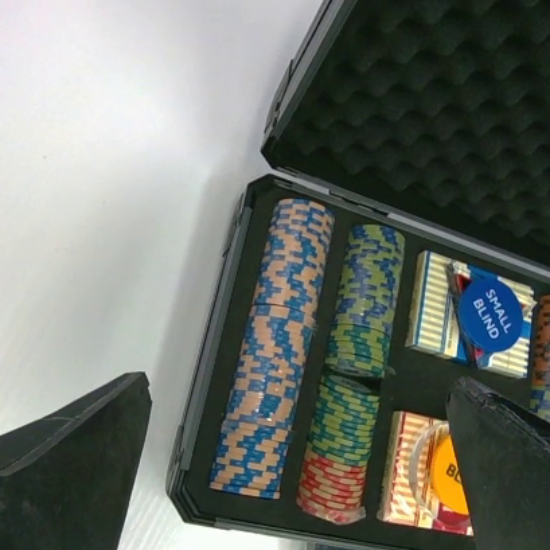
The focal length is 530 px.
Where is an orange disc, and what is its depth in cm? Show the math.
Position in the image: (448, 487)
Opposite edges: (438, 446), (453, 511)
Apparent span = √((453 - 438)² + (511 - 446)²) = 67 px
Actual span ≈ 3.9 cm
Depth = focal length · actual span / apparent span = 530 · 3.9 / 67 = 30.9 cm
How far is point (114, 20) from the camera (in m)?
0.360
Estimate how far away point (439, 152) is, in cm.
31.2
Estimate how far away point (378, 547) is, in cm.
30.8
